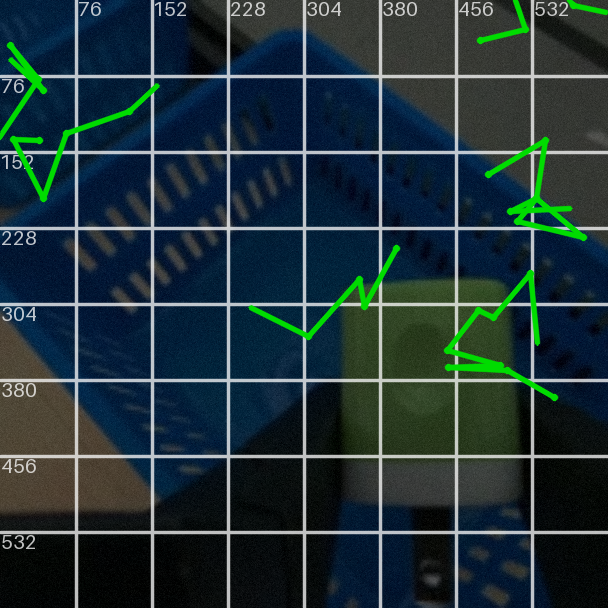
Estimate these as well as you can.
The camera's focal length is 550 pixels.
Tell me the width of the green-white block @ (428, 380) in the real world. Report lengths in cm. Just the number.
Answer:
2.6
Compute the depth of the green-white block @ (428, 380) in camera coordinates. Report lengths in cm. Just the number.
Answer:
8.0
